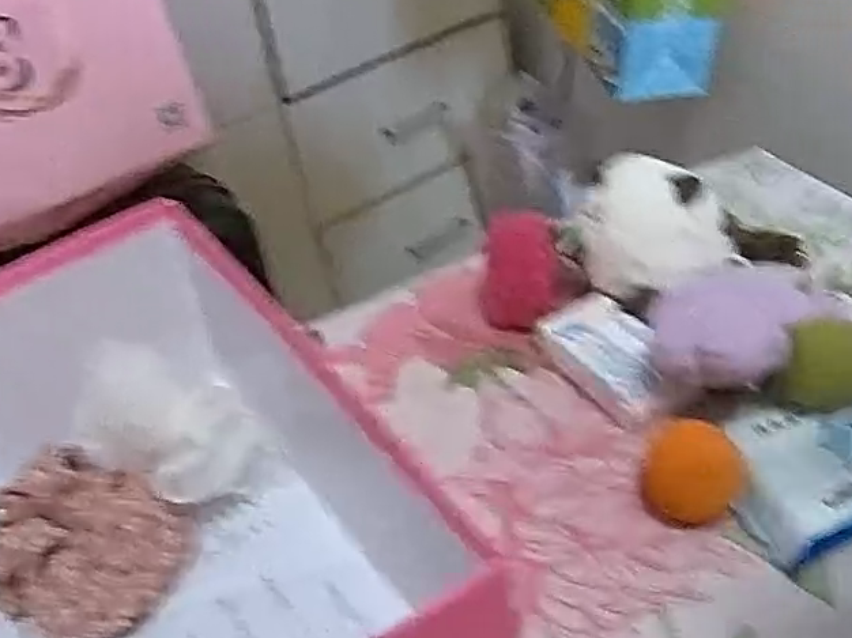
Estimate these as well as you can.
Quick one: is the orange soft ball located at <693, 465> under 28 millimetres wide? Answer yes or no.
No

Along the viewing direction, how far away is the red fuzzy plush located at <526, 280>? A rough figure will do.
Roughly 497 millimetres

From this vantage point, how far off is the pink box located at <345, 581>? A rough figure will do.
Roughly 403 millimetres

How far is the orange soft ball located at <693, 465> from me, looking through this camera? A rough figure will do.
Roughly 399 millimetres

